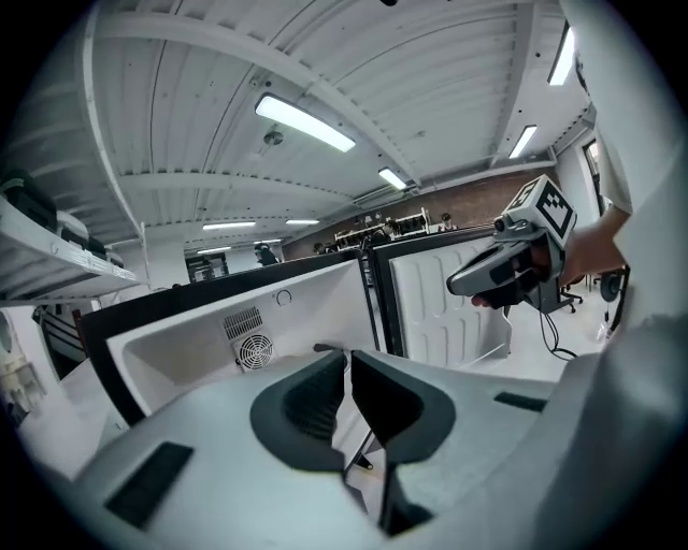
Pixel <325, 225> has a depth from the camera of 471.7 cm.
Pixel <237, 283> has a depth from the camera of 15.2 cm.
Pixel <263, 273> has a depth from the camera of 18.0 cm.
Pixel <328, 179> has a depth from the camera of 320.6 cm.
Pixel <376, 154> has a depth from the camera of 249.1 cm.
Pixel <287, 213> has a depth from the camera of 431.6 cm.
